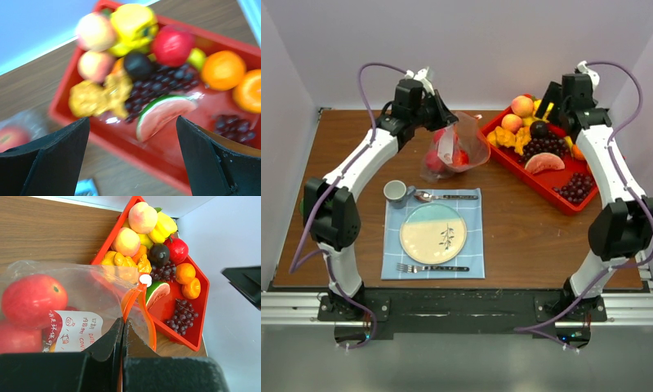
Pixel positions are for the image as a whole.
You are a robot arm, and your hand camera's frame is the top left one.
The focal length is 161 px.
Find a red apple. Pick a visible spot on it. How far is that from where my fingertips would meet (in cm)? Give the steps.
Where the fingertips would meet: at (132, 120), depth ~ 14.9 cm
Red apple: at (173, 45), depth ~ 27.9 cm
Forward = object depth - fingertip depth = 27.9 - 14.9 = 13.0 cm
Right of the fingertips ~ 7.1 cm
Down from the fingertips ~ -11.4 cm
Distance = sqrt(forward**2 + right**2 + down**2) = sqrt(13.0**2 + 7.1**2 + (-11.4)**2) = 18.7 cm
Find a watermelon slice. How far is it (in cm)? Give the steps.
Position in the image: (163, 114)
Opposite edges: (136, 129), (187, 96)
Size in pixels = sqrt((187 - 136)**2 + (129 - 96)**2) = 61 px
Actual size ~ 13.2 cm
Distance = focal length * actual size / size in pixels = 161 * 13.2 / 61 = 34.8 cm
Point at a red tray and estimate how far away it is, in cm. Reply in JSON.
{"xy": [134, 153], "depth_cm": 33.8}
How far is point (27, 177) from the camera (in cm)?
6.4
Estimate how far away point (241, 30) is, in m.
0.36
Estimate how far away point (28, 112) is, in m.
0.46
